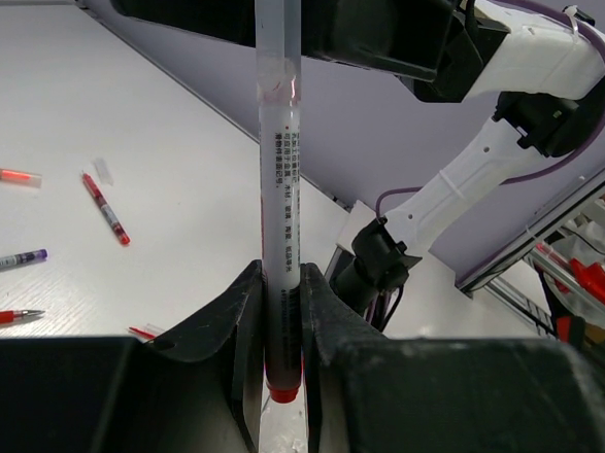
Q1. Which is closest to the camera between pixel (561, 286) and pixel (326, 300)?
A1. pixel (326, 300)

Q2. between pixel (202, 325) and pixel (185, 42) which is further from camera
A2. pixel (185, 42)

Q3. Does pixel (152, 124) appear closer to the camera than pixel (186, 217) in this picture? (yes/no)
A3. no

Q4. Work out how far pixel (207, 157) is from the camera's viewpoint.
A4. 0.696 meters

Q5. I'm wondering how far pixel (326, 300) is from pixel (202, 325).
A5. 0.032 meters

